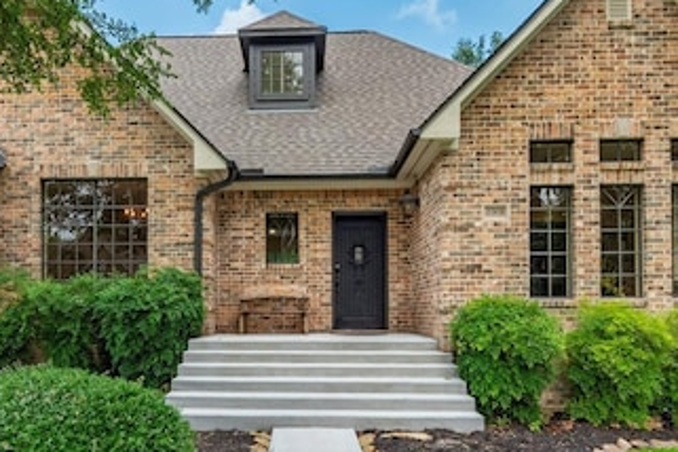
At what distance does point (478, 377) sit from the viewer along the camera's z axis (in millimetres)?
6306

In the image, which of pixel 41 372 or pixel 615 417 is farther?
pixel 615 417

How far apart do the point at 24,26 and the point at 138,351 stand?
408 cm

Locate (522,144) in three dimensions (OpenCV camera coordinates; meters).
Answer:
(2.43, -1.02, 7.71)

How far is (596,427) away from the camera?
6436mm

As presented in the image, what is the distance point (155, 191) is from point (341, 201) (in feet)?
11.0

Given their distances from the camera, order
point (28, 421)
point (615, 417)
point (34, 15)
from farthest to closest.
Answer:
1. point (615, 417)
2. point (34, 15)
3. point (28, 421)

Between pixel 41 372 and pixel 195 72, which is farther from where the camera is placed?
pixel 195 72

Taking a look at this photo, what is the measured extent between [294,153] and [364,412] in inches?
215

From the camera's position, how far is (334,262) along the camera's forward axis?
976cm

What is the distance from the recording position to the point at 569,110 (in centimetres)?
787

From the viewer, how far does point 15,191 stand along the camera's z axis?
8.33m

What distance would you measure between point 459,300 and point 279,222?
12.7 feet

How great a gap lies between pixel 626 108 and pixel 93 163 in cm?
807

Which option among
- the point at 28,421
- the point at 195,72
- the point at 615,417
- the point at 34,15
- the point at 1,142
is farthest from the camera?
the point at 195,72

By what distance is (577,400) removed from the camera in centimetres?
673

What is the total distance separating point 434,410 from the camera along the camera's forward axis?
612cm

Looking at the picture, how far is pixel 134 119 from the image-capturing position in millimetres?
8694

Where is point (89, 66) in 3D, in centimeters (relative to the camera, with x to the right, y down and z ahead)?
(-222, -136, 452)

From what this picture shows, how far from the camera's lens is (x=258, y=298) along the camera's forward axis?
356 inches

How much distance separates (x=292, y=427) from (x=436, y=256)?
3.34 metres

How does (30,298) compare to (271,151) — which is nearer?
(30,298)

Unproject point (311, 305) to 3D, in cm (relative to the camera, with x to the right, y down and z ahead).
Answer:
(-58, 153, 951)
